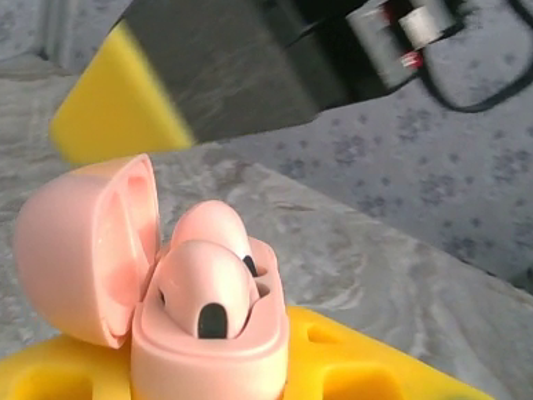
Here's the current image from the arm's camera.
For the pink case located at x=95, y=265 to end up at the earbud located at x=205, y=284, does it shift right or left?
right
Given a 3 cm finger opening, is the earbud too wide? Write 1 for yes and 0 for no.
0
